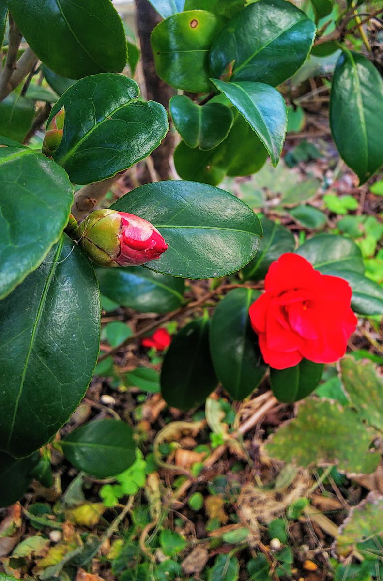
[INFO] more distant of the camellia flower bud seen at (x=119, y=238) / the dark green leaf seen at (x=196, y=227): the dark green leaf
